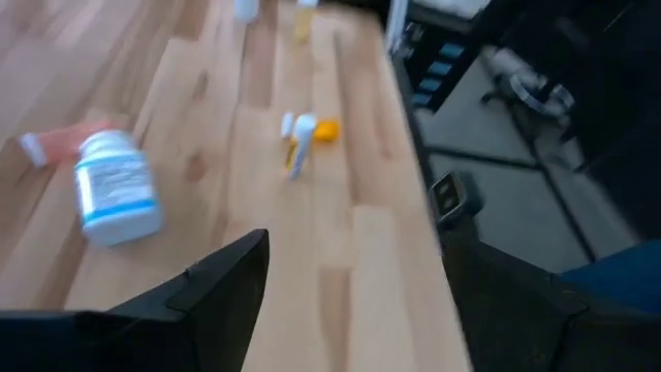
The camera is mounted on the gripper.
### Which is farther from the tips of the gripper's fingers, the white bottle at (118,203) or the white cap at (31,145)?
the white cap

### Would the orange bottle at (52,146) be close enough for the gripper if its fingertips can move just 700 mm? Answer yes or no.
yes

